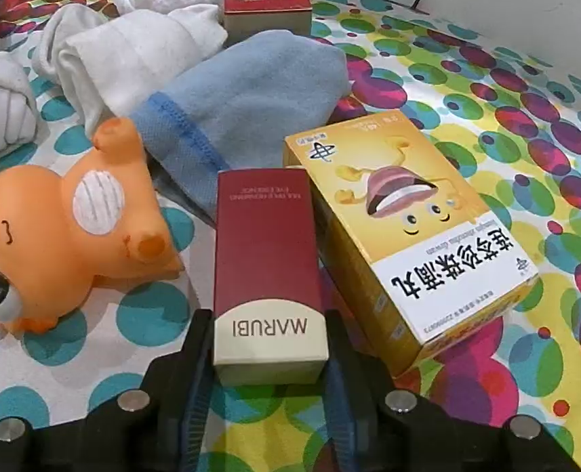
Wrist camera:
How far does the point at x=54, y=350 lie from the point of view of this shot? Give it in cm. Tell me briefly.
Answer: Its depth is about 12.1 cm.
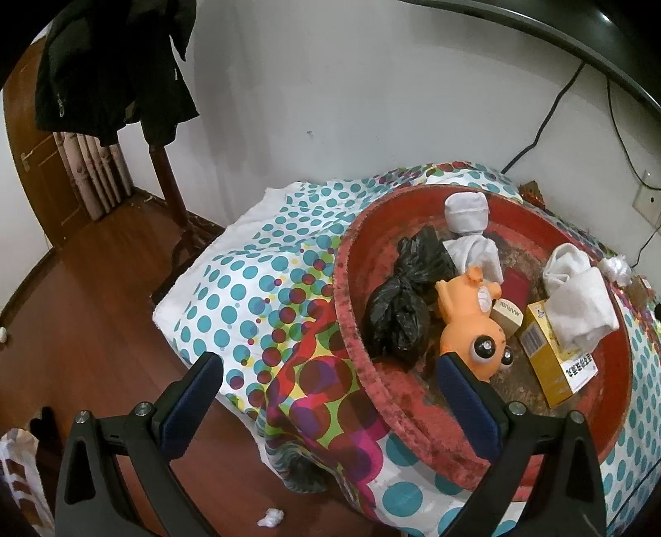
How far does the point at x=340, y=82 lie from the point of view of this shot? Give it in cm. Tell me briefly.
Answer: Its depth is about 41.8 cm.
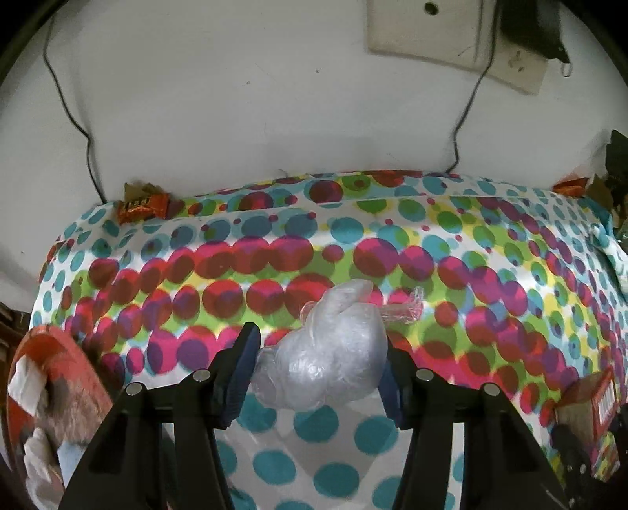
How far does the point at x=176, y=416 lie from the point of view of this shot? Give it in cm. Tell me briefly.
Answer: Its depth is about 5.1 cm.
